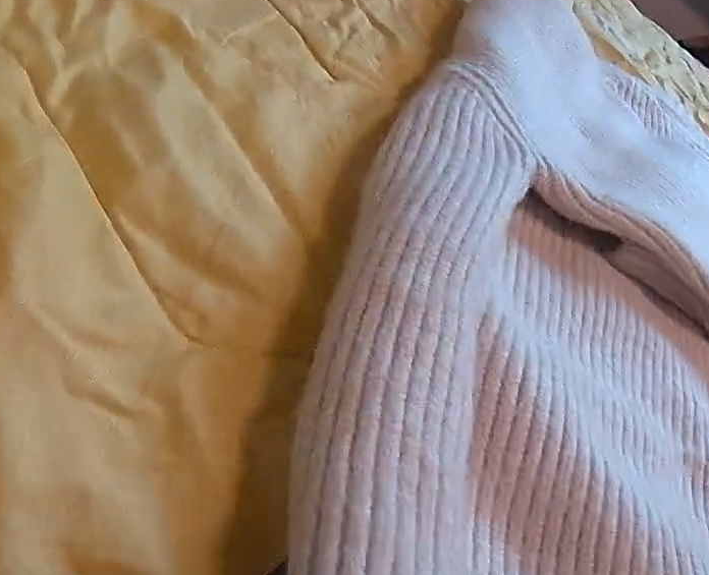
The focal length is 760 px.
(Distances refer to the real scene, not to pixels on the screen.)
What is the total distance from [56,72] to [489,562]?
177 millimetres

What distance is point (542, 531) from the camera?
178 mm

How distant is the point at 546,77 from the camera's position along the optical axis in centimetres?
32.9

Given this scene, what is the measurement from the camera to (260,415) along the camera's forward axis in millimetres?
170

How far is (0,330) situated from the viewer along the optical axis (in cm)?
14.6

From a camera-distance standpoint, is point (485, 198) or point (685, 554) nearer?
point (685, 554)

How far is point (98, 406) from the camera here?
0.149m

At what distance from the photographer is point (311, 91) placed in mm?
264

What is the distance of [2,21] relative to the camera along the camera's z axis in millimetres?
206

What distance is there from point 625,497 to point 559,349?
5.1 centimetres

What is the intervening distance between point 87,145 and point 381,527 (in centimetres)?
12.7

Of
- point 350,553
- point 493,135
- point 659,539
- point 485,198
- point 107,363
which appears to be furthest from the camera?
point 493,135

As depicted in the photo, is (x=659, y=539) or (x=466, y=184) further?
(x=466, y=184)

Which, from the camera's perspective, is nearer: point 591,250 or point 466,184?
point 466,184

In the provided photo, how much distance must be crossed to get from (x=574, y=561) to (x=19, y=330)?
0.141 m

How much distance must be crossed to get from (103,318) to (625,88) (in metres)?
0.352

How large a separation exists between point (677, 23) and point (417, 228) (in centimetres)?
138.4

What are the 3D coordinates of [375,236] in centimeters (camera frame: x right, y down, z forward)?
(0.5, -1.3, 20.0)

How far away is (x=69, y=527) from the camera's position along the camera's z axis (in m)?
0.130

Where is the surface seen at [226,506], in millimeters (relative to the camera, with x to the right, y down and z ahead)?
(-27, 44, 151)

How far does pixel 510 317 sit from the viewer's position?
219mm

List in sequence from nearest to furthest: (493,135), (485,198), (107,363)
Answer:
(107,363)
(485,198)
(493,135)

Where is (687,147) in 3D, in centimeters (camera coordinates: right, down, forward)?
(18.8, -8.6, 40.8)
